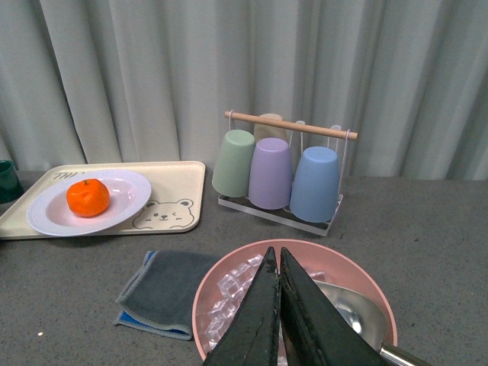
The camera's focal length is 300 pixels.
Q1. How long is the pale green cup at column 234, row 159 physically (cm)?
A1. 12.3 centimeters

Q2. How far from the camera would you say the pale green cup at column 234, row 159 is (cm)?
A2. 52.7 centimeters

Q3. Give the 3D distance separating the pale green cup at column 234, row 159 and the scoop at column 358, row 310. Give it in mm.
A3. 312 millimeters

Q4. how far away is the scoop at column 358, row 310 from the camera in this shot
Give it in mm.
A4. 301 millimeters

